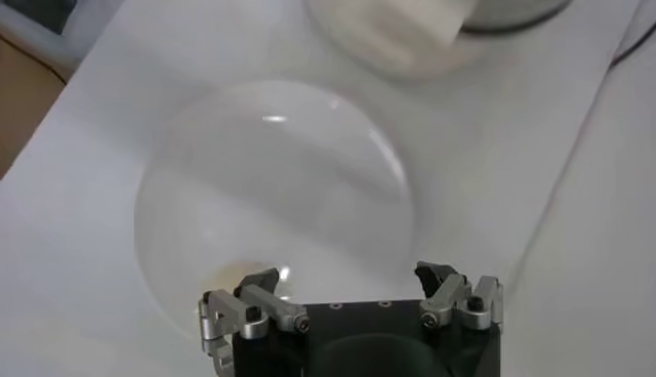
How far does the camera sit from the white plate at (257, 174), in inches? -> ~15.7 inches.
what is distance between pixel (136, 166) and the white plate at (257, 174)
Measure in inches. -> ~5.2 inches.
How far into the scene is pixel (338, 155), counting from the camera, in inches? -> ~16.4 inches.
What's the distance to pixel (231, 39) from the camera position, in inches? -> ~15.6 inches.
